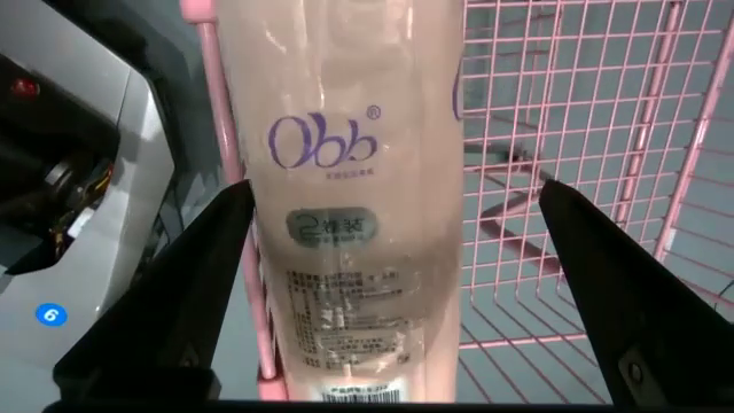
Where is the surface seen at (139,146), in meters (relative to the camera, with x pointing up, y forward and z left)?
(0.094, 0.579, 0.348)

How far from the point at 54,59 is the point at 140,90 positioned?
10.6 cm

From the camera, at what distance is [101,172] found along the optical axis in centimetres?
69.7

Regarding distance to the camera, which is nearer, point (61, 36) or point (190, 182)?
point (61, 36)

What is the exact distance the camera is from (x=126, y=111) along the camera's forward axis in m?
0.554

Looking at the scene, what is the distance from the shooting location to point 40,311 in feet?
2.158

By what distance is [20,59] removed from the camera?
0.501 m

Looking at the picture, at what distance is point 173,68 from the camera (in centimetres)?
72.4

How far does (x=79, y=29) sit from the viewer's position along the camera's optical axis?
0.499 m

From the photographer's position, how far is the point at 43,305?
65.4 cm

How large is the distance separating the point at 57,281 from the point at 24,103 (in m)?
0.301

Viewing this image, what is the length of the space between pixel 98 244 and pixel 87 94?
0.819ft

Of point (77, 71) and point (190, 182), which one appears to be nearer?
point (77, 71)

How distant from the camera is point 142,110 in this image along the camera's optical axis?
21.96 inches

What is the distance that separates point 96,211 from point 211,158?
0.250m

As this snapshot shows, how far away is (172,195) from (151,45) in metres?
0.299

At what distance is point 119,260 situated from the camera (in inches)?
25.38

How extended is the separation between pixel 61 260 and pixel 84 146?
0.198 meters

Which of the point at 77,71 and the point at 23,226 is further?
the point at 23,226

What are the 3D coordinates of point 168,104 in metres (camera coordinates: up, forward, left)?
(0.165, 0.605, 0.318)

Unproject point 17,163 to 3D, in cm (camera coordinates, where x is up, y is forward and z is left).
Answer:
(6.8, 57.6, 53.3)
